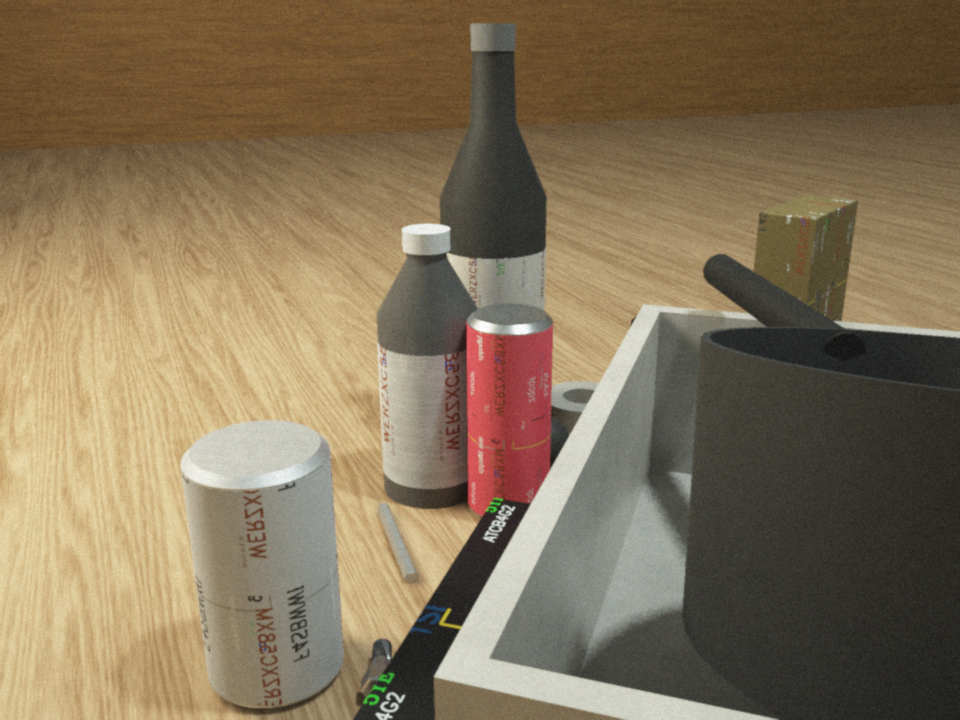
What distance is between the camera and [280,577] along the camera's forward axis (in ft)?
1.320

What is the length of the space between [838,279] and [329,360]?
0.459 meters

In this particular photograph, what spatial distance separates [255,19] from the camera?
2.487 metres

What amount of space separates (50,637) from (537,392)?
0.299m

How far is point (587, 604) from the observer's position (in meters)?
0.448

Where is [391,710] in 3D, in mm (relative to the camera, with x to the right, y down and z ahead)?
(-36, 143, 372)

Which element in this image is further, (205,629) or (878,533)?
(205,629)

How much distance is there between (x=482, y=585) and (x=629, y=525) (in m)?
0.152

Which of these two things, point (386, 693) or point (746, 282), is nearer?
point (386, 693)

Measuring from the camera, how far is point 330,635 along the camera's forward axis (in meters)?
0.433

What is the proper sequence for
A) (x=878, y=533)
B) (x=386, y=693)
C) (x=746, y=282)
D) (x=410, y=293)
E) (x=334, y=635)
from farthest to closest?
(x=410, y=293)
(x=746, y=282)
(x=334, y=635)
(x=386, y=693)
(x=878, y=533)

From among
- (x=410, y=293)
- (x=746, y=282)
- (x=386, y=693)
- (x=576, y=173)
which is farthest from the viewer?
(x=576, y=173)

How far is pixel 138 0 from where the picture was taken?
2.365 meters

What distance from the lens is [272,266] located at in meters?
1.214

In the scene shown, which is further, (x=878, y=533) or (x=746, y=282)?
(x=746, y=282)

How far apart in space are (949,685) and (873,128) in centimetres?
281.5

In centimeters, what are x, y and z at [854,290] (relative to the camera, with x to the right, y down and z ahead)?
(44.7, -8.3, 109.2)

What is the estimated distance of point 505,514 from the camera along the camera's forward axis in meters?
0.521

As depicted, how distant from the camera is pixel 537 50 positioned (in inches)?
111.27

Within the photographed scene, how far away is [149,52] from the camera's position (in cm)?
241.3

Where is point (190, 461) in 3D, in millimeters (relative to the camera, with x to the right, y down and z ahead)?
(-127, 44, 400)

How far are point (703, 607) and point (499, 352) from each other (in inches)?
9.31

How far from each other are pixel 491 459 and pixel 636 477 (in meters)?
0.095
